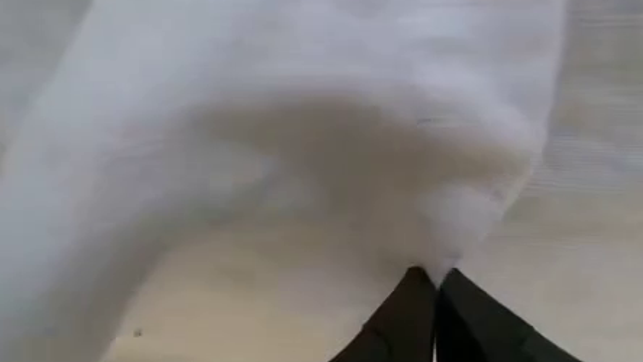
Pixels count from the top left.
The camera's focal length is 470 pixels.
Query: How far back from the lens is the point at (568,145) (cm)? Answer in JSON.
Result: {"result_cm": 9.9}
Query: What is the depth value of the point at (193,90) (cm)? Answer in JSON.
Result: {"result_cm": 10.7}
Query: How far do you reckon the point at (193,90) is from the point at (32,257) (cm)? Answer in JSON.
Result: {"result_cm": 6.7}
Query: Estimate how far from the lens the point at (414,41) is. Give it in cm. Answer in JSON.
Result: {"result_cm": 9.5}
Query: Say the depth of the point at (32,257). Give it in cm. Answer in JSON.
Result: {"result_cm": 13.1}
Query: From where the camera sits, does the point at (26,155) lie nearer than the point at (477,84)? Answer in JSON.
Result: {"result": false}
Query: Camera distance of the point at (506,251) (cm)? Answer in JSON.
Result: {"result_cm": 11.9}
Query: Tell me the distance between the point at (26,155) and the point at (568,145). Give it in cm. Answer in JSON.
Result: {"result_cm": 12.9}
